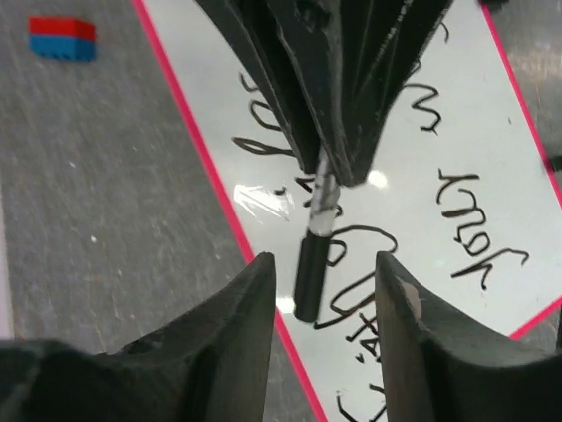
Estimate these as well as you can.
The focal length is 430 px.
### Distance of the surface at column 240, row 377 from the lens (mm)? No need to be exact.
Approximately 96 millimeters

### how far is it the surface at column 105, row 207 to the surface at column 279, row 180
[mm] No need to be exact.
Approximately 362 millimeters

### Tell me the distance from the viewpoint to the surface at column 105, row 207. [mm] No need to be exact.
Approximately 569 millimeters

